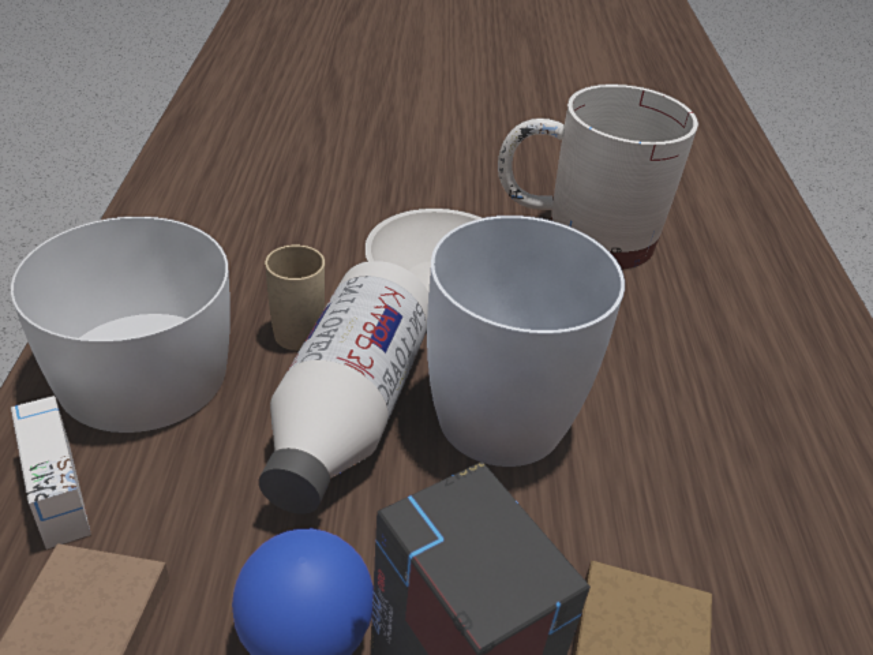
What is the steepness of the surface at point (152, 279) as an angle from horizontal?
about 84 deg
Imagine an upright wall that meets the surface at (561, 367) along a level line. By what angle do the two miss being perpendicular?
about 89 deg
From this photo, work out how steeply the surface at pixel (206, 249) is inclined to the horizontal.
about 88 deg
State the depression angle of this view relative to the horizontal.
about 40 deg
